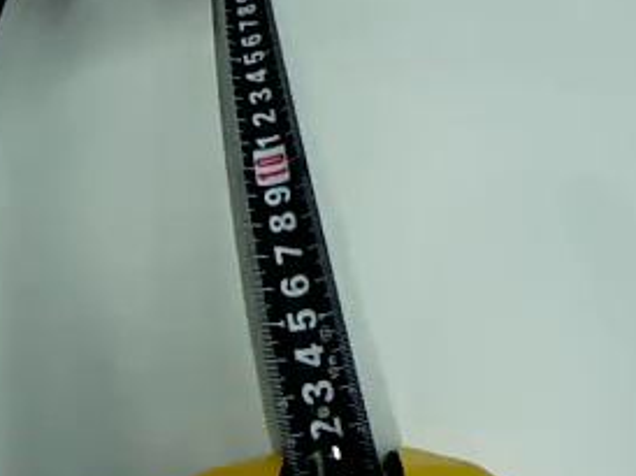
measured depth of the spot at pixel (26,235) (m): 0.167
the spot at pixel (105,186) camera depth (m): 0.172
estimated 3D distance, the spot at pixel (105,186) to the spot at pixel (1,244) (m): 0.052
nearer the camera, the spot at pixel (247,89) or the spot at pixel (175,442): spot at pixel (175,442)
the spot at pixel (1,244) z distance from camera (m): 0.167
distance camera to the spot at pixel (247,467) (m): 0.098
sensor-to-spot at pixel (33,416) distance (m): 0.139
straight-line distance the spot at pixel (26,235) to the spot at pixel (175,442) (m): 0.099
